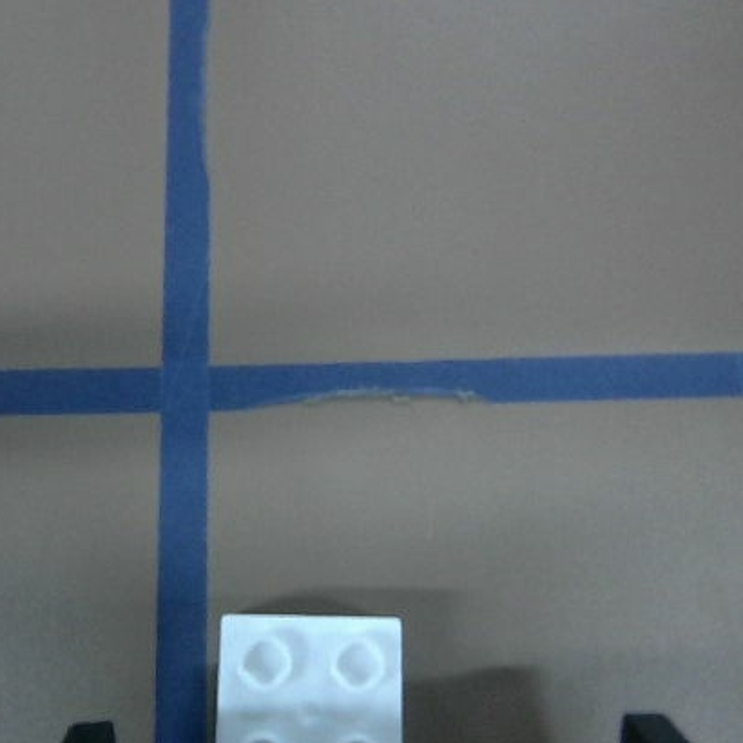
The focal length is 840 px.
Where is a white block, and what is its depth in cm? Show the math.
Position in the image: (307, 685)
Opposite edges: (217, 711), (400, 715)
Size in pixels = √((400 - 217)² + (715 - 711)²) = 183 px
Actual size ≈ 3.1 cm
Distance = focal length · actual size / size in pixels = 840 · 3.1 / 183 = 14.2 cm
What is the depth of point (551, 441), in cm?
17.4
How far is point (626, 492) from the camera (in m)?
0.171
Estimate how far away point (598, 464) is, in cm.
17.3
